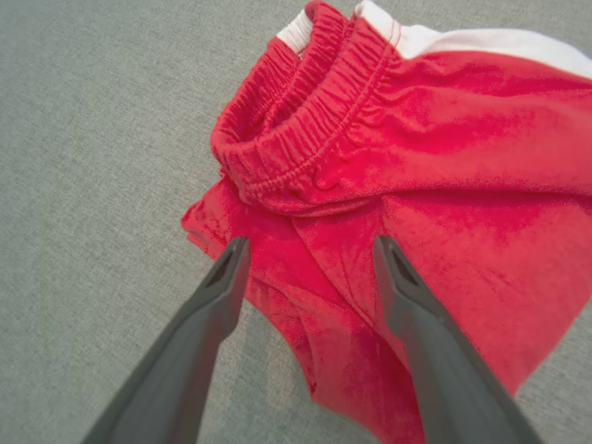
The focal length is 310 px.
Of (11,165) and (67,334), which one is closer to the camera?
(67,334)

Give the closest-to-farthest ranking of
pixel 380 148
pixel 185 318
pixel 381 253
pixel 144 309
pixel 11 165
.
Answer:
pixel 185 318 → pixel 381 253 → pixel 380 148 → pixel 144 309 → pixel 11 165

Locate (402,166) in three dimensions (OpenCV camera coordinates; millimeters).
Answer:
(41, -21, 117)

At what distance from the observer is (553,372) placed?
0.118 metres

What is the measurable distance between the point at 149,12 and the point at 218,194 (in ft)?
0.603

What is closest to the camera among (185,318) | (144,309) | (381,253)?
(185,318)

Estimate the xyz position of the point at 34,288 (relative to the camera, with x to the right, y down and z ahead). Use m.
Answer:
(-0.145, 0.037, 0.167)

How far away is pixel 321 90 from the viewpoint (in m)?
0.111

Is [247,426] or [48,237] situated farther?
[48,237]

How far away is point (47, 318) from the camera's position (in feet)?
0.530

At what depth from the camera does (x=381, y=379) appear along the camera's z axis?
111 millimetres

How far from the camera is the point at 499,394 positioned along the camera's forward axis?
0.057 m

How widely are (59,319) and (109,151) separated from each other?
0.098m

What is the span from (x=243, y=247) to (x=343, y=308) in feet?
0.161

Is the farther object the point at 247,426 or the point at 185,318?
the point at 247,426

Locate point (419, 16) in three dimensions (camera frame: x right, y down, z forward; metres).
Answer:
(0.078, -0.130, 0.188)

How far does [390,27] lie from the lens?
119 mm

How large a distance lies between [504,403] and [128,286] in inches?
6.31

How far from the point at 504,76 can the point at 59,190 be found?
0.238 m

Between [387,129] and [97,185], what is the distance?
0.162 m

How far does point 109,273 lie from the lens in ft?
0.526

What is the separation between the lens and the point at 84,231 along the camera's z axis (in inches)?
6.69

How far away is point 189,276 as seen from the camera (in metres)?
0.152
